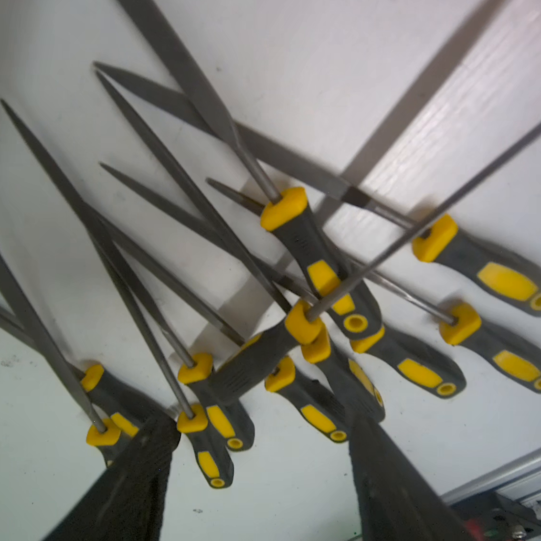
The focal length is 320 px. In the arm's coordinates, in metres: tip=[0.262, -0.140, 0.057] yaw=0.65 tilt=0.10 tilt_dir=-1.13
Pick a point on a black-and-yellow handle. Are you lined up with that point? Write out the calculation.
Black-and-yellow handle: pixel (505, 275)
Going straight down, the gripper lands at: (265, 343)
Offset right in the picture ≈ 0.085 m
Offset up in the picture ≈ 0.026 m
Picture right, in the arm's axes = (cos(yaw), sin(yaw)) = (cos(0.65), sin(0.65)) = (0.796, 0.605)
Picture up, in the arm's axes = (-sin(yaw), cos(yaw)) = (-0.605, 0.796)
Move = offset right · picture right + offset up · picture up = 0.085 · (0.796, 0.605) + 0.026 · (-0.605, 0.796) = (0.052, 0.072) m
Goal = tip + move = (0.262, -0.140) + (0.052, 0.072) = (0.314, -0.068) m
Distance to move = √(0.052² + 0.072²) = 0.089 m
Lined up (within 0.02 m)? 0.089 ≥ 0.02, so no
